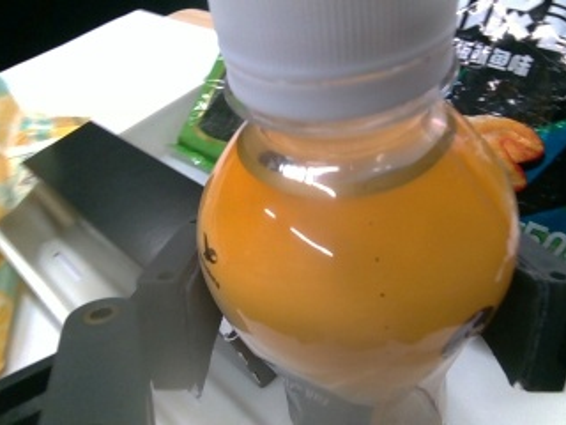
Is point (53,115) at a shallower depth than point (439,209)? Nope.
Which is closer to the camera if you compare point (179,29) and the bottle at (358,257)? bottle at (358,257)
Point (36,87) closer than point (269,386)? Nope.
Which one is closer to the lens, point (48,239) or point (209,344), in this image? point (209,344)
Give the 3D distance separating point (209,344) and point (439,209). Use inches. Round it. 2
